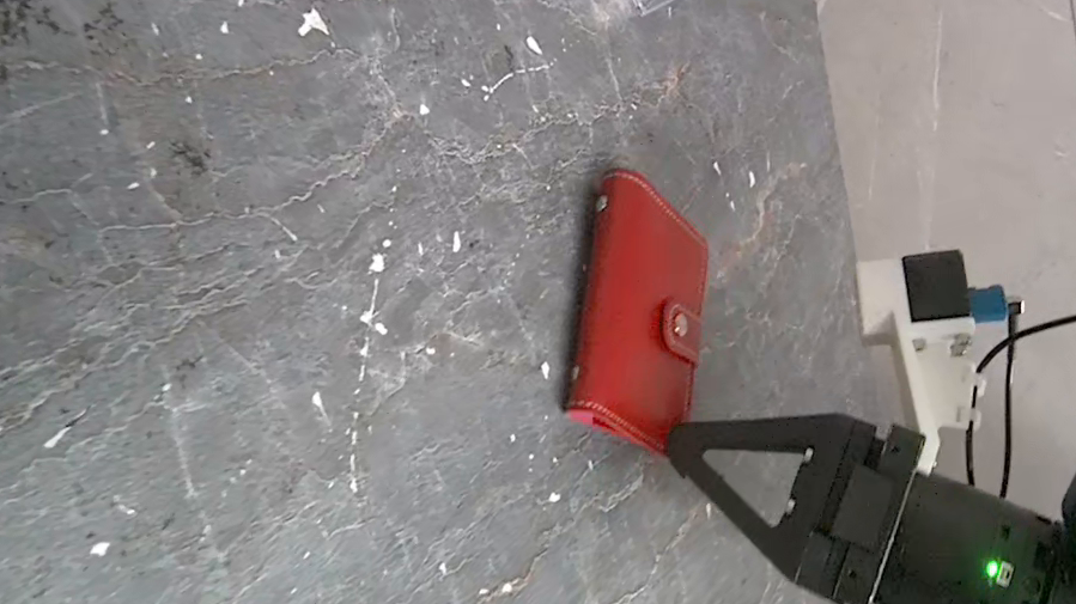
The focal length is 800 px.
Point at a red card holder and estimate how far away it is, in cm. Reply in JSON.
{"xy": [650, 256], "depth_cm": 36.4}
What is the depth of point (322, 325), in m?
0.243
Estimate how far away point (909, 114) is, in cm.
69.2
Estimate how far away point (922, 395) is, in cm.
34.6
